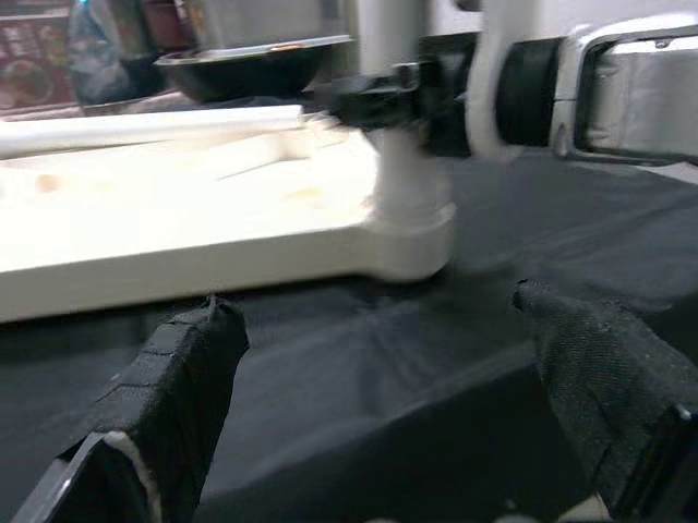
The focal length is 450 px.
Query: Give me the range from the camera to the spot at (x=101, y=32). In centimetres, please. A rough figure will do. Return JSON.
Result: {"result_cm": 101}
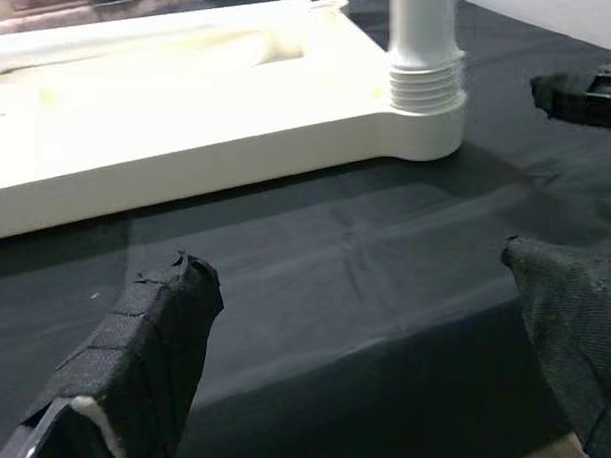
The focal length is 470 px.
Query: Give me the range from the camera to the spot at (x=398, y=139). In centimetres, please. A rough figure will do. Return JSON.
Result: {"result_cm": 30}
